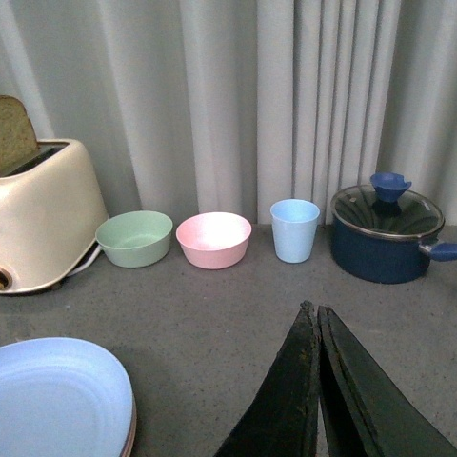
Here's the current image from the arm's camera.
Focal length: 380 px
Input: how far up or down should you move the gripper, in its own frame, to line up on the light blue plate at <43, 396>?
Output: It's 0.253 m down.
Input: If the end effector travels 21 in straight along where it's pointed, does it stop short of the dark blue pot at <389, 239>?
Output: no
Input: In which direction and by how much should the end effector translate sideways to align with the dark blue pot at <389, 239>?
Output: Probably 0.145 m to the right.
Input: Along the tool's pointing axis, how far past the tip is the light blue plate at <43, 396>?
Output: About 0.162 m along the axis.
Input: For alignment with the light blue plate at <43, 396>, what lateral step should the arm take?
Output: Around 0.236 m to the left.
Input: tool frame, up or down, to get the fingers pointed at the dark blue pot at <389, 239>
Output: Move down.
